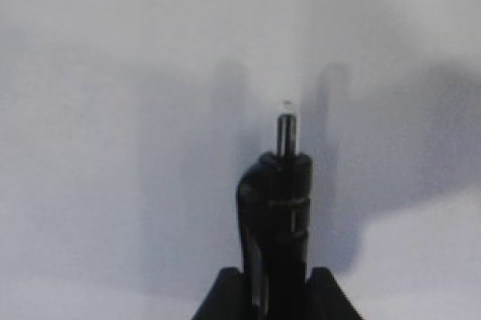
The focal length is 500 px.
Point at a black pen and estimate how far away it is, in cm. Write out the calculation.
Pixel: (272, 192)
Edges: (245, 273), (304, 276)
Span in pixels = √((304 − 245)² + (276 − 273)²) = 59 px
Real span ≈ 1.3 cm
Depth = focal length × real span ÷ span in pixels = 500 × 1.3 ÷ 59 = 11.0 cm
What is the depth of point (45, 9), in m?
0.105
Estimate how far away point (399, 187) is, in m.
0.119
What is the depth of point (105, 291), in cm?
12.9
